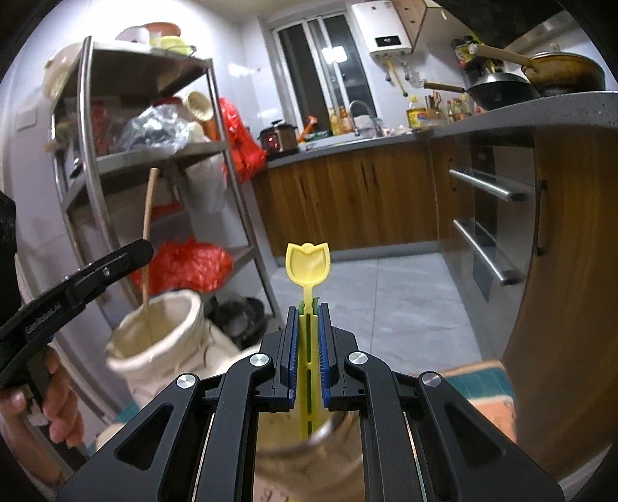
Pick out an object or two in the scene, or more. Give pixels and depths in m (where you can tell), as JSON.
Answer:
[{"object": "yellow tulip-shaped spoon", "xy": [306, 263], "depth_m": 0.133}, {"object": "grey counter", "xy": [541, 112]}]

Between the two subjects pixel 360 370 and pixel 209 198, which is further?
pixel 209 198

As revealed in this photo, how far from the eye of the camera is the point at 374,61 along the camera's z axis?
141.9 centimetres

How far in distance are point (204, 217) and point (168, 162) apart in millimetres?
514

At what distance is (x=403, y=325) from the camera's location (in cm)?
96.3

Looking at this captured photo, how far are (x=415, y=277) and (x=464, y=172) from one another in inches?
27.98

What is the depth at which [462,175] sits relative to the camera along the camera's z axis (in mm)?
633

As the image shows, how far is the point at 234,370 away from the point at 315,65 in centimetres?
238.7

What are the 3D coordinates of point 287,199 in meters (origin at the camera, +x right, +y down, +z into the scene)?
(-0.151, -0.374, 1.579)

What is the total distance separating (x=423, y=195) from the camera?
1.316 meters

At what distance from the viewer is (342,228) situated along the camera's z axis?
1.553m

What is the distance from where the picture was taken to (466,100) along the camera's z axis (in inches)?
42.14

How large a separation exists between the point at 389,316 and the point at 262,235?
1056 millimetres

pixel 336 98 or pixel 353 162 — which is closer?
pixel 353 162

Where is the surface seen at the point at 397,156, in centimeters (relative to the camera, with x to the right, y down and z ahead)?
(52.0, -58.5, 126.0)

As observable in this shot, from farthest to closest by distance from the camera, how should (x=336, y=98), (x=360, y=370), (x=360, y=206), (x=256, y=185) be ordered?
1. (x=336, y=98)
2. (x=256, y=185)
3. (x=360, y=206)
4. (x=360, y=370)

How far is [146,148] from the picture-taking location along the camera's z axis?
45.2 centimetres

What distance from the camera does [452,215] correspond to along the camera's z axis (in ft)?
3.273
